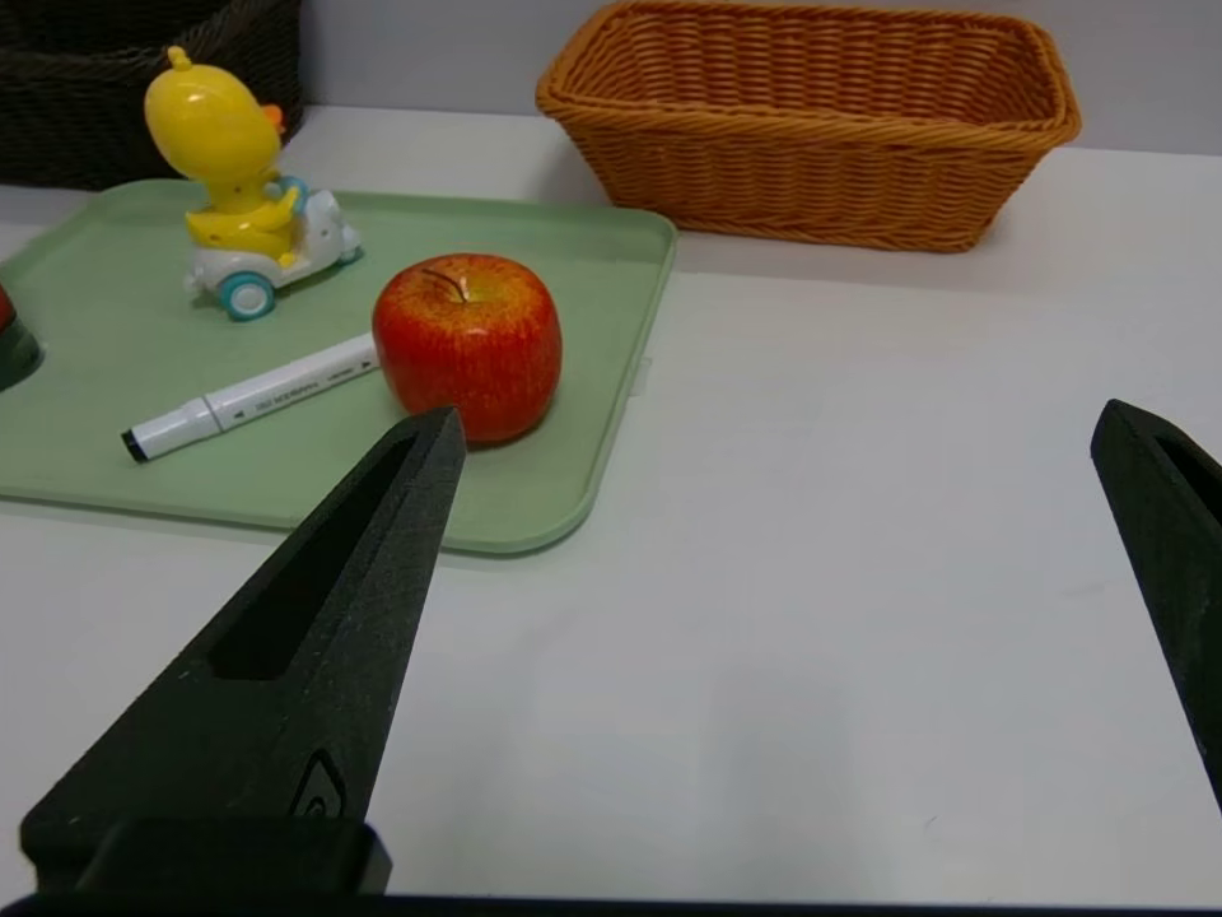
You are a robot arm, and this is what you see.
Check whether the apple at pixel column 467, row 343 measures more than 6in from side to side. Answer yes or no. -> no
